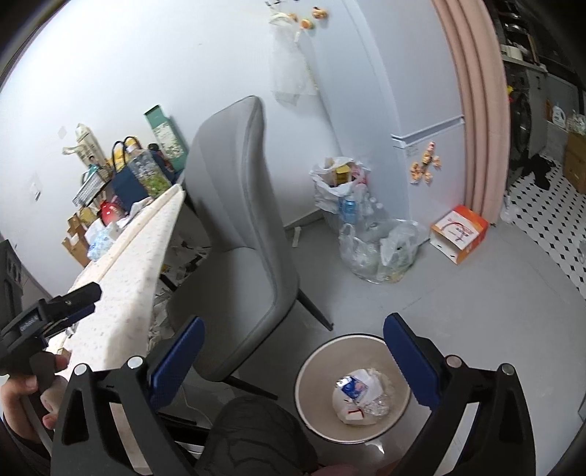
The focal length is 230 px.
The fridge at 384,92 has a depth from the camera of 548 millimeters.
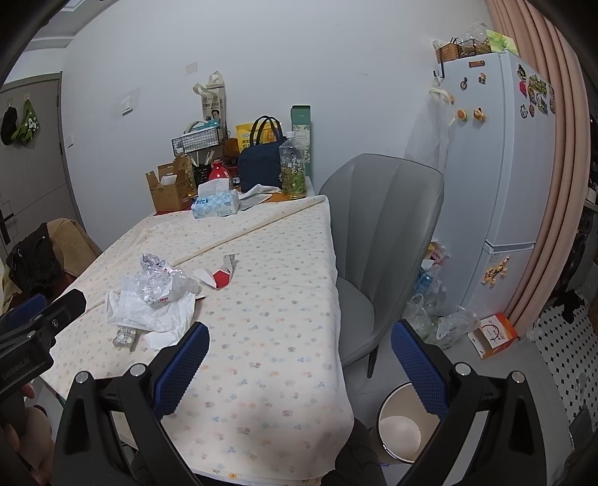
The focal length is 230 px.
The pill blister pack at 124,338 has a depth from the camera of 253 millimeters.
